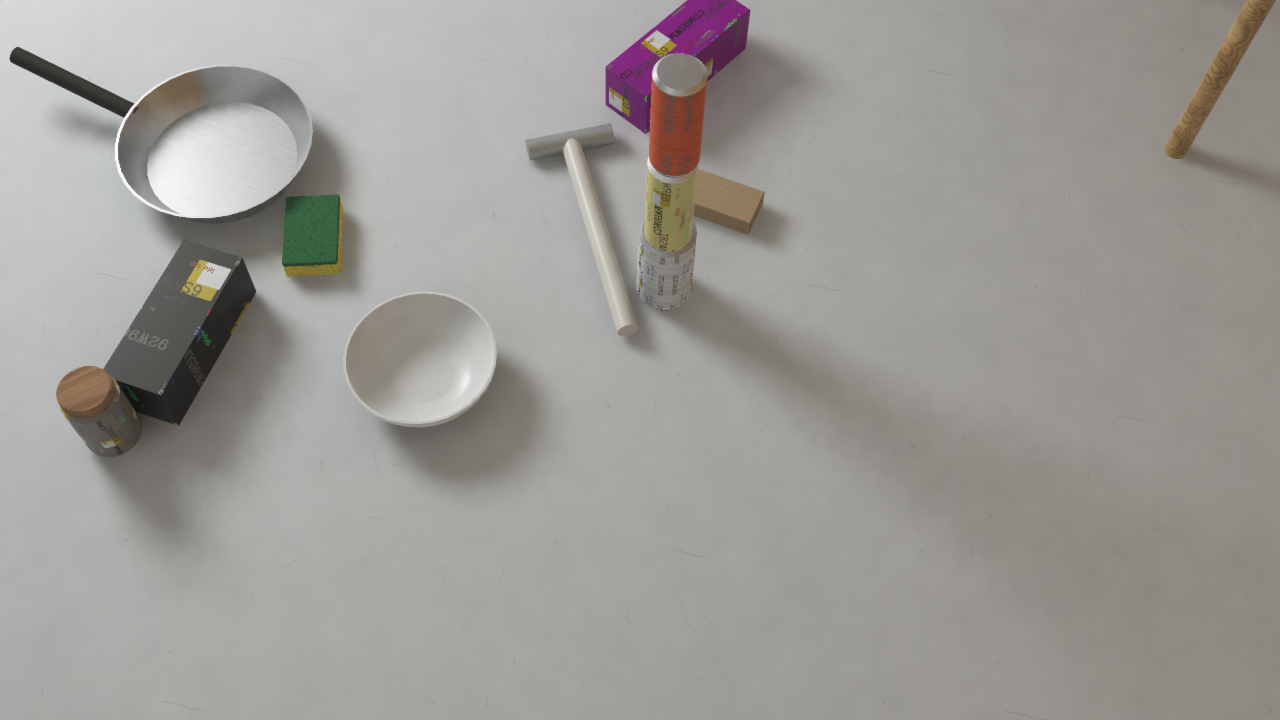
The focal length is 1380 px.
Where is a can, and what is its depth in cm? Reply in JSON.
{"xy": [677, 114], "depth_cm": 133.0}
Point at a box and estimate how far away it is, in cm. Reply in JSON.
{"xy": [181, 331], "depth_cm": 152.8}
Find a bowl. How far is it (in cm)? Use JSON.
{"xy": [420, 359], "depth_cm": 159.6}
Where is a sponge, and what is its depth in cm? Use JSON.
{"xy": [312, 235], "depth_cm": 164.9}
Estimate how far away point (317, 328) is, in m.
1.62
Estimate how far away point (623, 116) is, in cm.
178.1
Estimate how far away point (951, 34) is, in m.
1.87
